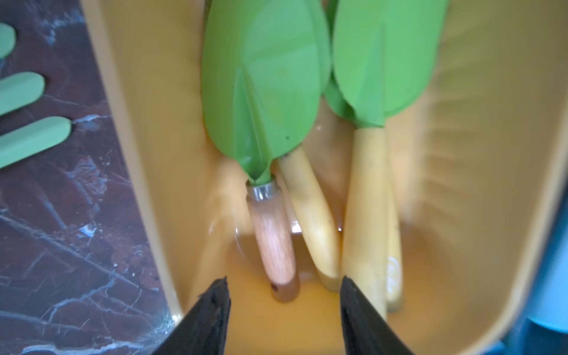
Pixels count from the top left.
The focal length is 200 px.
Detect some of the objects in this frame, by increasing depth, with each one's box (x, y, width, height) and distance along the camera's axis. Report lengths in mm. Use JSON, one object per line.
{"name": "green garden trowel", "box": [201, 0, 121, 302], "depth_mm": 94}
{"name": "yellow plastic bin", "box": [83, 0, 485, 355], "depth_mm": 105}
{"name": "green garden trowel", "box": [325, 0, 122, 319], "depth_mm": 109}
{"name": "green garden trowel", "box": [325, 0, 78, 311], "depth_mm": 116}
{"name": "green garden trowel", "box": [278, 0, 63, 292], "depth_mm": 124}

